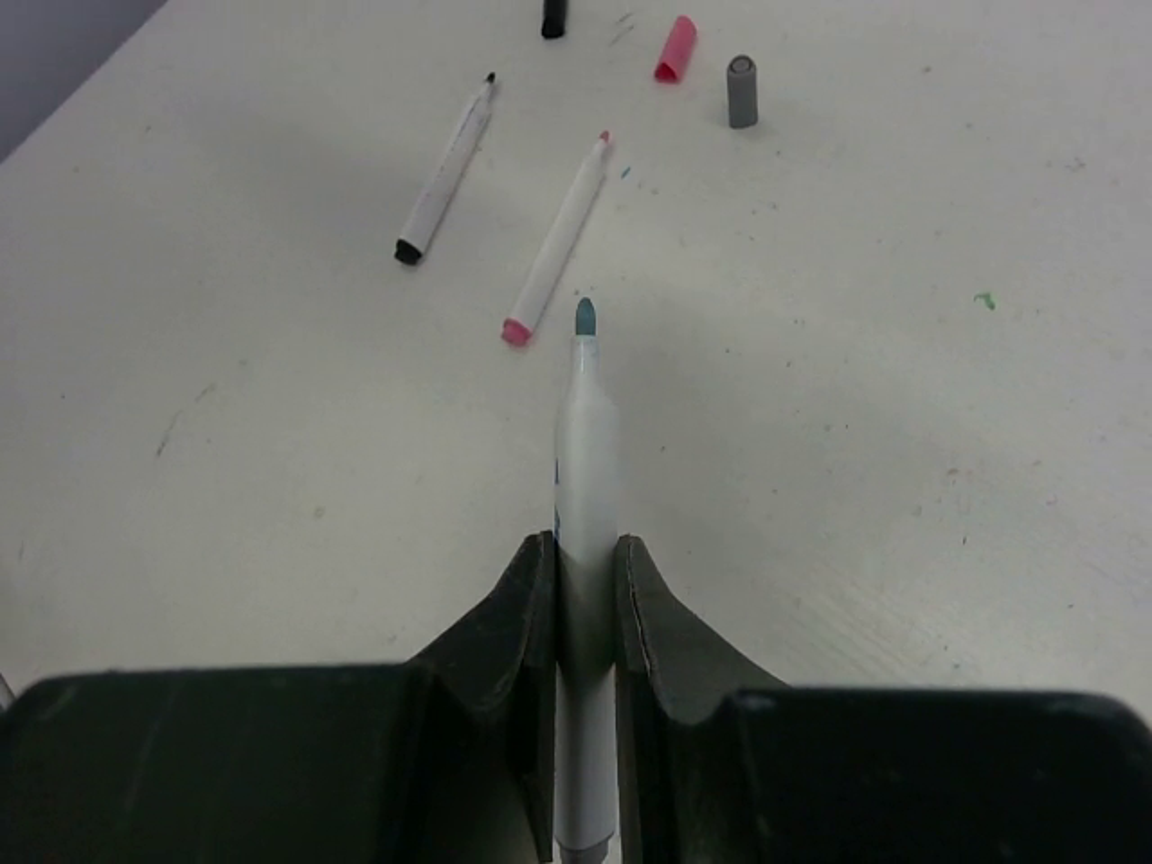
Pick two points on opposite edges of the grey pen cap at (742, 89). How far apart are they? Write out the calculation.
Actual size ≈ 2.9 cm
Endpoints: (742, 54), (742, 126)
Apparent size = 126 − 54 = 72 px
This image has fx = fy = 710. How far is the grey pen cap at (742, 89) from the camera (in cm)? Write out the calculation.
Depth = focal length × actual size / apparent size = 710 × 2.9 / 72 = 28.6 cm
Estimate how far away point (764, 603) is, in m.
0.244
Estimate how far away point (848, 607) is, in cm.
23.7
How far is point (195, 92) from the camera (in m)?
0.415
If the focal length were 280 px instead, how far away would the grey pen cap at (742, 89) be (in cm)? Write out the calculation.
Depth = focal length × actual size / apparent size = 280 × 2.9 / 72 = 11.3 cm
